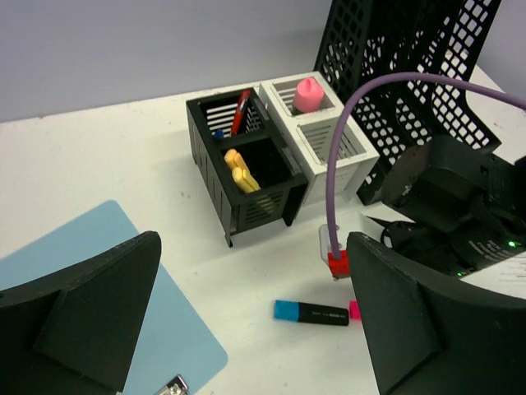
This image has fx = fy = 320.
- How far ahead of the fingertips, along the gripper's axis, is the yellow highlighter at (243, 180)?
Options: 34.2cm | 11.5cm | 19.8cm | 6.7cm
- 19.8cm
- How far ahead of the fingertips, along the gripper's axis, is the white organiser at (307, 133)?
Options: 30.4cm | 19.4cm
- 30.4cm
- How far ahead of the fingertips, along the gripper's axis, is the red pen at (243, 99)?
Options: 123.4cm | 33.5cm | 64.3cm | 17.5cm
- 33.5cm
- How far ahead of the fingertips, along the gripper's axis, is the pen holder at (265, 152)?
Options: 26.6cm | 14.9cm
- 26.6cm
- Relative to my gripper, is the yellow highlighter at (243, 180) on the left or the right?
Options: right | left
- left
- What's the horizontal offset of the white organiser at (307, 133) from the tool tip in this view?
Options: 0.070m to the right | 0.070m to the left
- 0.070m to the right
